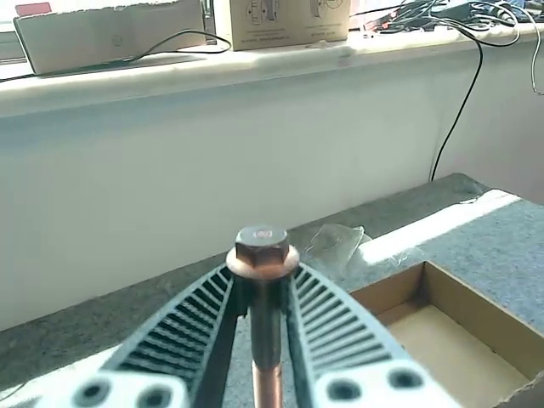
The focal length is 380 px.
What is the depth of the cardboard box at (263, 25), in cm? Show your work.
True size ≈ 18.7 cm
Edges: (216, 25), (348, 25)
Size in the image = 348 − 216 = 132 px
Depth = focal length × true size / size in the image = 380 × 18.7 / 132 = 53.8 cm
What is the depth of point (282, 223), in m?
0.604
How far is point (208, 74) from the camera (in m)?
0.425
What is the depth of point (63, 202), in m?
0.433
